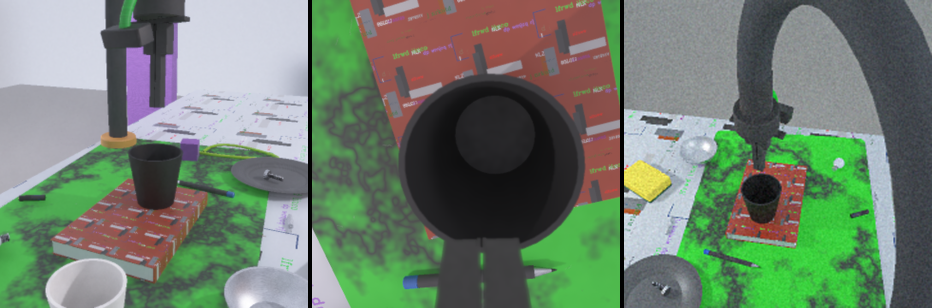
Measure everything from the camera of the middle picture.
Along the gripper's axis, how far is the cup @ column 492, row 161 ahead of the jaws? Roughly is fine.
6 inches

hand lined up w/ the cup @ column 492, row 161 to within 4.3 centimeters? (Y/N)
Y

